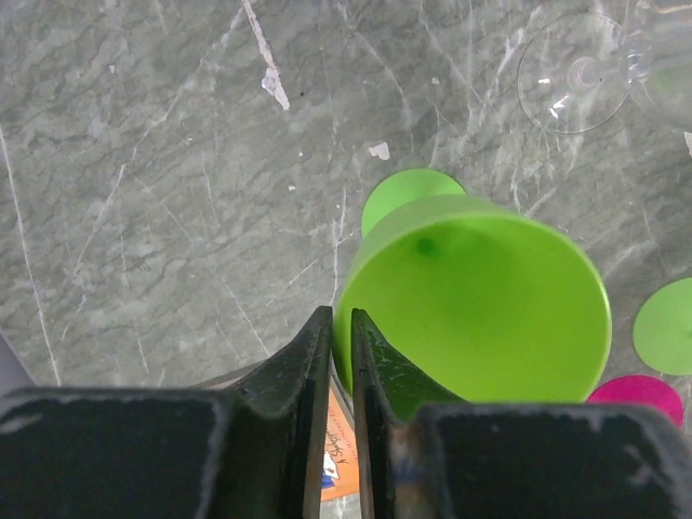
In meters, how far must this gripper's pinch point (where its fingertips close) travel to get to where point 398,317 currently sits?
0.048

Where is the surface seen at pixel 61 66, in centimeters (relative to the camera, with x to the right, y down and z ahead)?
(-18.3, -12.6, 26.9)

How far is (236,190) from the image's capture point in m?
0.286

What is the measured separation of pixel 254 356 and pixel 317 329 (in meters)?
0.218

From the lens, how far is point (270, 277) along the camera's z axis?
0.990 ft

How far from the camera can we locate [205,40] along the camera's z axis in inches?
10.24

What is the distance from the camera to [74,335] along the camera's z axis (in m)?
0.326

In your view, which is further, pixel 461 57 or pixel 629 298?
pixel 629 298

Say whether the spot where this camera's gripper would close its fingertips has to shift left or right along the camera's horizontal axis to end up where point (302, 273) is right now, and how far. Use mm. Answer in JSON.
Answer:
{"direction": "left", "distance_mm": 31}

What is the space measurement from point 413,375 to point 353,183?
0.207 meters

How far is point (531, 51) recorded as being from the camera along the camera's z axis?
0.251 metres

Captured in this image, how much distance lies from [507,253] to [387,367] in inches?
4.05

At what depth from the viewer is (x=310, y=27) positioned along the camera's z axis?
25.5 centimetres

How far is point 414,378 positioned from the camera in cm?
8.5

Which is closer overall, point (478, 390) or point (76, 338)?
point (478, 390)

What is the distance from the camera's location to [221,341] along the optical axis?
0.319 meters

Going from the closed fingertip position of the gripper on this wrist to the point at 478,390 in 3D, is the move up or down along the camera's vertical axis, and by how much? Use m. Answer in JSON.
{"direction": "down", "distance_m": 0.030}

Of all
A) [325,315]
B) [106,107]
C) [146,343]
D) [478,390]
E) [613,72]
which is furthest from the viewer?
[146,343]

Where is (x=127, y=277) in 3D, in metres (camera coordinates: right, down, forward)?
(-0.160, 0.011, 0.309)

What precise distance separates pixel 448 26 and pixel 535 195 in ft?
0.387

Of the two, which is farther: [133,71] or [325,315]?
[133,71]

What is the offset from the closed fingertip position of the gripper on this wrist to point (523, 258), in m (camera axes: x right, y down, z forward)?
(0.068, -0.020, 0.013)

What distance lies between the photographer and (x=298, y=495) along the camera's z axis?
7.2 centimetres

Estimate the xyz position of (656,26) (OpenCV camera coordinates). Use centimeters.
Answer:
(18.1, -13.7, 24.3)

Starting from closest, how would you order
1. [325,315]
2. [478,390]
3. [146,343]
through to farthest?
1. [325,315]
2. [478,390]
3. [146,343]

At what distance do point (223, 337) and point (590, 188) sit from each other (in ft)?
0.903

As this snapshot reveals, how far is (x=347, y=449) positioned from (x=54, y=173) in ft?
0.964
